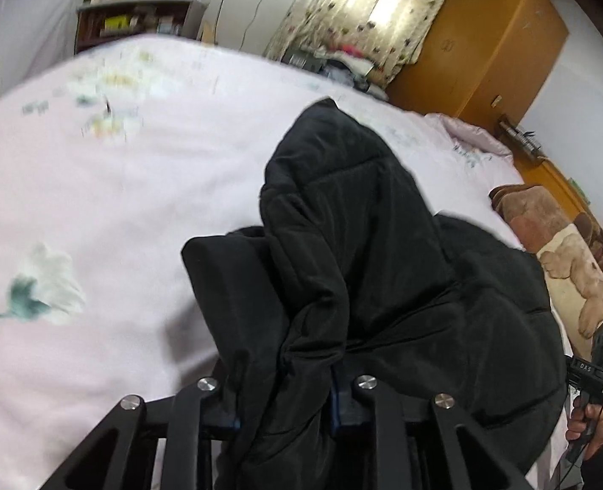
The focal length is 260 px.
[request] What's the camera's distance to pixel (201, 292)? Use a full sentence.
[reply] In this image, the depth of pixel (201, 292) is roughly 3.8 in.
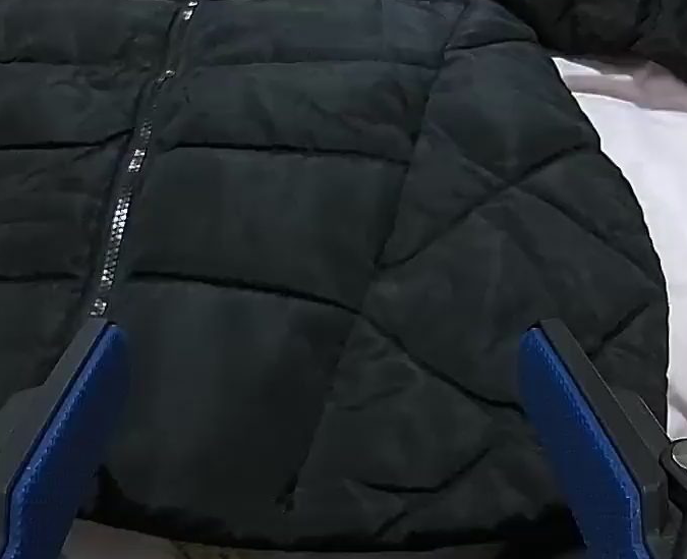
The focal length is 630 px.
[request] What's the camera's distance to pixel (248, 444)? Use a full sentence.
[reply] In this image, the depth of pixel (248, 444) is roughly 9.5 in.
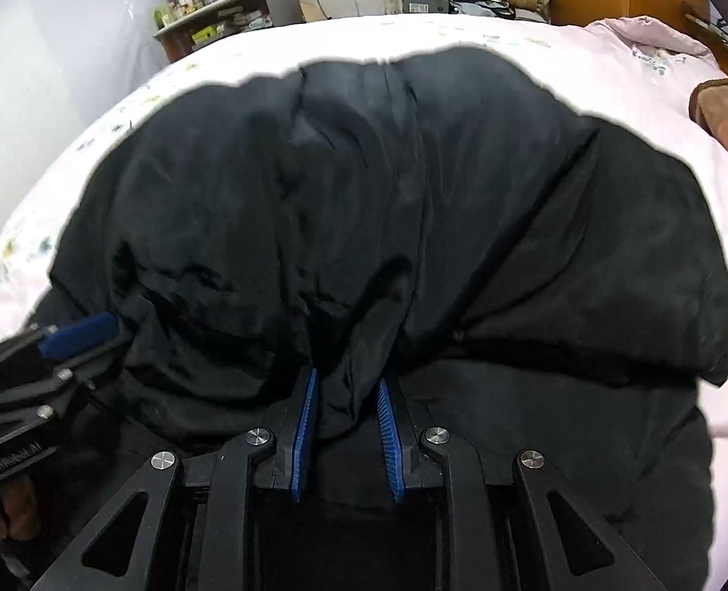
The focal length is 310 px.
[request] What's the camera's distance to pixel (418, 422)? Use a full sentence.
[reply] In this image, the depth of pixel (418, 422) is roughly 3.3 in.
